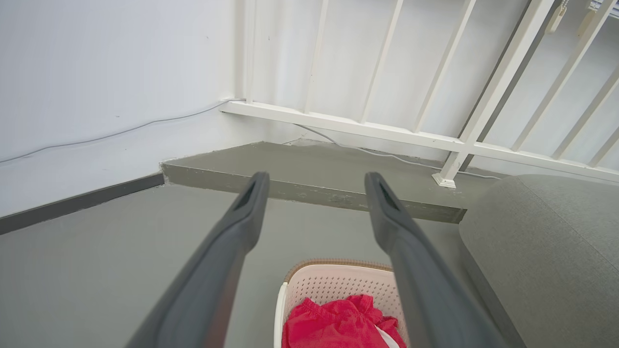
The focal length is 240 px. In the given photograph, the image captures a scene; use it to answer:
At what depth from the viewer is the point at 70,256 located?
0.531 m

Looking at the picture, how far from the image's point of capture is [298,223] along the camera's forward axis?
2.409 ft

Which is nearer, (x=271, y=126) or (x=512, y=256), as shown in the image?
(x=512, y=256)

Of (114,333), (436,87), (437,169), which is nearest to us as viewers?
(114,333)

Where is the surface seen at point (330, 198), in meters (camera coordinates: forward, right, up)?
(0.804, 0.069, -0.081)

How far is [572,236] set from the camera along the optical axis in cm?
41.1

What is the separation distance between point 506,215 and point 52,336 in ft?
3.117

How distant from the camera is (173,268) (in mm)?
557

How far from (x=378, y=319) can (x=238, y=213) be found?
1.740 ft

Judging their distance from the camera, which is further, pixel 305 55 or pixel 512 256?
pixel 305 55

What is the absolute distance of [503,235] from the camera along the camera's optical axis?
524 mm

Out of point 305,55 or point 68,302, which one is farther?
point 305,55

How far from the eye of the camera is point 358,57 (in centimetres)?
80.1

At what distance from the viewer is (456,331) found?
5.3 centimetres

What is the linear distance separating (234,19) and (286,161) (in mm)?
470

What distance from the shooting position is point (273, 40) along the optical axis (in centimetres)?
76.6

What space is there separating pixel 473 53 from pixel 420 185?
1.708ft

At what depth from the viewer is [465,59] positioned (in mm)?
846

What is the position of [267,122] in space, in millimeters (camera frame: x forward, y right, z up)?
(942, -165, 207)

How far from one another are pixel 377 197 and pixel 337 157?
0.888 meters

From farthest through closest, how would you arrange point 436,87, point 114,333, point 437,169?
point 437,169, point 436,87, point 114,333

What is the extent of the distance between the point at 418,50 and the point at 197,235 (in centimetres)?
88.1

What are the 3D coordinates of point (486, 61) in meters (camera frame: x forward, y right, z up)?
(0.855, 0.661, 0.419)
